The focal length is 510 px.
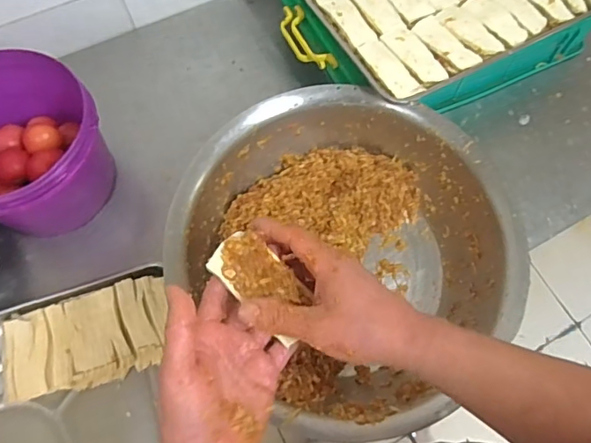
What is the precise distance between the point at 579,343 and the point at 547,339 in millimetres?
94

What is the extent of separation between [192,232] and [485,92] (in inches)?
23.23

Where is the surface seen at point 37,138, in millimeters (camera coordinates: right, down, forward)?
(-384, -127, 778)

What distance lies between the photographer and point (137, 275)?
0.755 meters

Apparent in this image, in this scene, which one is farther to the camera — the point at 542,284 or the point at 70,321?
the point at 542,284

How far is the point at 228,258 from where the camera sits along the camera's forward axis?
46.5 centimetres

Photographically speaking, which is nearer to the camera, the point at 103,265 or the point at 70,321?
the point at 70,321

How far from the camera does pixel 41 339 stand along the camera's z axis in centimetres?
72.4

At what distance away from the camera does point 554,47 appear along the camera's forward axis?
91.2cm

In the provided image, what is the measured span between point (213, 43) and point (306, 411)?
0.672 m

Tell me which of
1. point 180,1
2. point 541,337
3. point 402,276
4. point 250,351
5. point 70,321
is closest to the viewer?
point 250,351

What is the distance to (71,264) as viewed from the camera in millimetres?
836

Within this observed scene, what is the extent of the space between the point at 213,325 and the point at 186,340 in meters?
0.052

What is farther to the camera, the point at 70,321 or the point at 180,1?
the point at 180,1

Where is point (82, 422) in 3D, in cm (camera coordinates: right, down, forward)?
(-29.0, 27.1, 74.3)

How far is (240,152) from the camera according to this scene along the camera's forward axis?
762 millimetres

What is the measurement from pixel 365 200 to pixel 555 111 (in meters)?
0.431

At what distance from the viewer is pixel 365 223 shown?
0.800 metres

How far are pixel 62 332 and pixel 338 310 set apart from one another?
477 millimetres

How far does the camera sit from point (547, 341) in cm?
146.9

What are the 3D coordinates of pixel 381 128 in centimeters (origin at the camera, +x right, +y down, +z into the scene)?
(13.7, -14.8, 79.0)

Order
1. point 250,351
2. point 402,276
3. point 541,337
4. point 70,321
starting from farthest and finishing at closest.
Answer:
point 541,337, point 402,276, point 70,321, point 250,351

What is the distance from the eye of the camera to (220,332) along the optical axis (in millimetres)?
456
